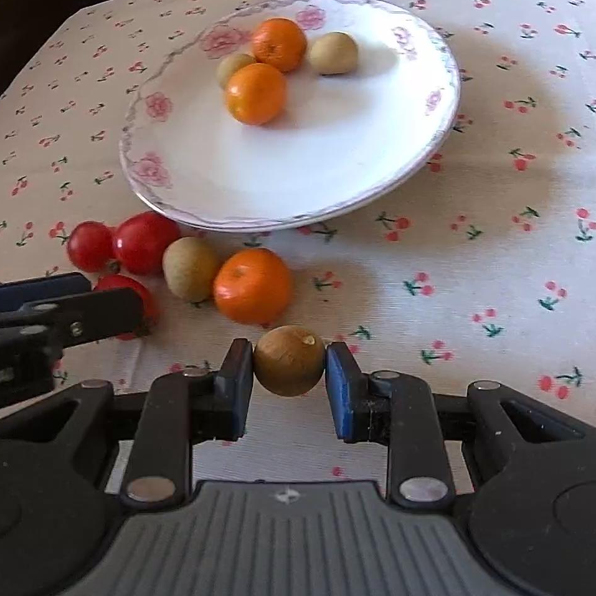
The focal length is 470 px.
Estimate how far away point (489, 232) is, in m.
0.199
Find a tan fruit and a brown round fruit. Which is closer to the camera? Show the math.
Tan fruit: pixel (190, 267), depth ≈ 20.3 cm
Brown round fruit: pixel (288, 360), depth ≈ 13.1 cm
Compare the depths: 13.1 < 20.3
Answer: brown round fruit
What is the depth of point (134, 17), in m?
0.390
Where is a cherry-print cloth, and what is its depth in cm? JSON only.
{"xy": [593, 184], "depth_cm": 19.4}
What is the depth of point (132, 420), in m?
0.086
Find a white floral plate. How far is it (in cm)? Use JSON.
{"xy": [282, 179], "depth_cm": 23.6}
